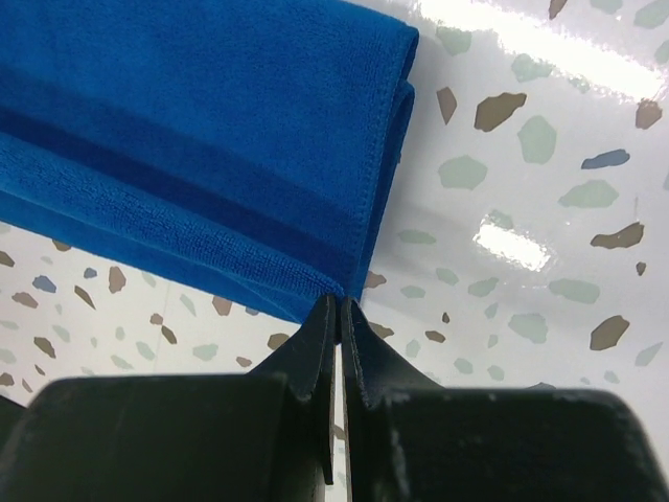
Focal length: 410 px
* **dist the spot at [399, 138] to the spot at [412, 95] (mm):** 17
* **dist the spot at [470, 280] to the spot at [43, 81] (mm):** 219
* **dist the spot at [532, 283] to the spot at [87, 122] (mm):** 219
